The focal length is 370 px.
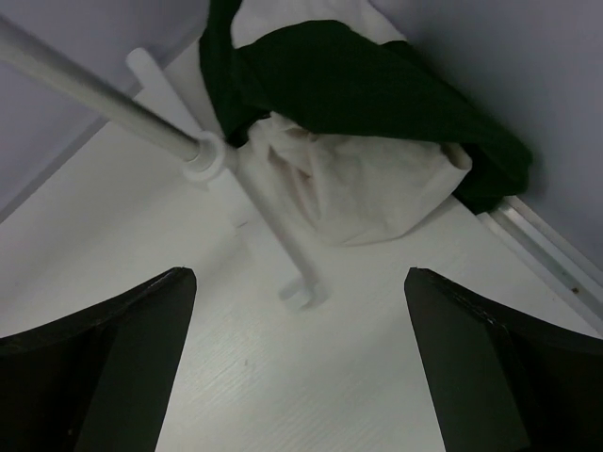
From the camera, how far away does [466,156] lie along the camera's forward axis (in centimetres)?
28.3

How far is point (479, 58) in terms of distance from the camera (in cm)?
25.4

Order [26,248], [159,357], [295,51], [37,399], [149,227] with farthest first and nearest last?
[26,248], [149,227], [295,51], [159,357], [37,399]

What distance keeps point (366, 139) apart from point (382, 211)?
0.211ft

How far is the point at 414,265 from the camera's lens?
32.5 cm

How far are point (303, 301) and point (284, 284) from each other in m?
0.02

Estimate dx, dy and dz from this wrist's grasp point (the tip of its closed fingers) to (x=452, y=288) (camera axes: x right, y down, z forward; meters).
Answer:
(0.047, -0.001, -0.037)

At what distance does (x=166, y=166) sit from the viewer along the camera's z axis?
429mm

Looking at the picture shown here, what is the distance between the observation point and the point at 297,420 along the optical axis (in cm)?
32.3

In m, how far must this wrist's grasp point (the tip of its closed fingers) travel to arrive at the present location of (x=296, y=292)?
0.18

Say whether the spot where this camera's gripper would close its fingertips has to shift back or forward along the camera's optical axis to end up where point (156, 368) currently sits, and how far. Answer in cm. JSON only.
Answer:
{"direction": "back", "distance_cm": 3.6}

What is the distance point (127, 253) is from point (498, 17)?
399 millimetres

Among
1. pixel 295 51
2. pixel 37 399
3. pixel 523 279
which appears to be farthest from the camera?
pixel 523 279

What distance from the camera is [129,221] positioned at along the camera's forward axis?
1.394 ft

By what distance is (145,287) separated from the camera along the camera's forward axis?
0.12 meters

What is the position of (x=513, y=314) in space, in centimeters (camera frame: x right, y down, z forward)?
(5.3, 2.2, 9.0)

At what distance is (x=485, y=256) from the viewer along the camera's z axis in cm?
31.1

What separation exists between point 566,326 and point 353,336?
0.543 ft

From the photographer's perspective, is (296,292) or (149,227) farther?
(149,227)

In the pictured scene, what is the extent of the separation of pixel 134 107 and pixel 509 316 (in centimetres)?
28.8

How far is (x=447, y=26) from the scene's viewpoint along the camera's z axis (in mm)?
261

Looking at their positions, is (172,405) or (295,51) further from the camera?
(172,405)

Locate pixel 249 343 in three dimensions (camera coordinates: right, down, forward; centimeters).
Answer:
(-4.6, 11.2, 35.1)

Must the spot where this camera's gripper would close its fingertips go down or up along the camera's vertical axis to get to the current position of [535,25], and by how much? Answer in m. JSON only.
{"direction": "up", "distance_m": 0.127}

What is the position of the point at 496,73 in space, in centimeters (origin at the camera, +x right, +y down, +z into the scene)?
(13.4, -10.2, 24.9)

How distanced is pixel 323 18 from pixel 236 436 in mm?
362
